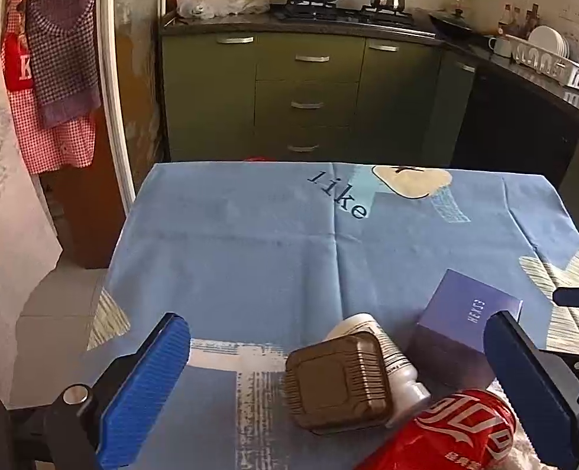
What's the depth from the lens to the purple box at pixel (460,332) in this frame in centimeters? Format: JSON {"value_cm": 23.8}
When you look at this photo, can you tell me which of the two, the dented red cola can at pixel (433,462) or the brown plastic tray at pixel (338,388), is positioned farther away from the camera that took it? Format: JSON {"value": "brown plastic tray"}
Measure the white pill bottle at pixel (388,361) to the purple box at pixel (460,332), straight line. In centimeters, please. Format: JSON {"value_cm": 5.9}
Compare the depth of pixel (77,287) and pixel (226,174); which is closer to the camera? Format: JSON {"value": "pixel (226,174)"}
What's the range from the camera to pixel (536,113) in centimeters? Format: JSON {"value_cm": 96.2}
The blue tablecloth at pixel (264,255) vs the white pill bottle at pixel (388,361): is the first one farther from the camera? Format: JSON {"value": true}
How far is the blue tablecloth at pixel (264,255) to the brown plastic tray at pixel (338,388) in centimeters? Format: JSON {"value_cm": 18.7}
